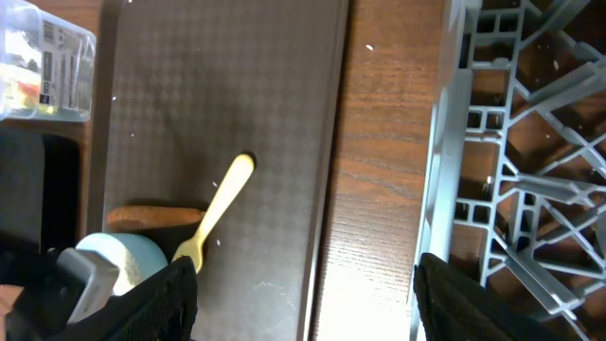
Query: Say whether the surface at (227, 49) is located less than 10 cm from the camera that shot this. Answer yes or no.
Result: No
Query: how far is the surface at (105, 328) from the surface at (578, 164) in real life
In centimeters, please. Just the number.
Result: 26.2
Query: what depth is the surface at (190, 218) at
In centimeters, please. Just the number.
Result: 32.0
Query: What depth does the camera see the surface at (578, 164) at? In centimeters, please. Just the number.
Result: 19.9
Query: What distance is the surface at (105, 328) from the camera at? In centimeters, please. Just the number.
Result: 5.8
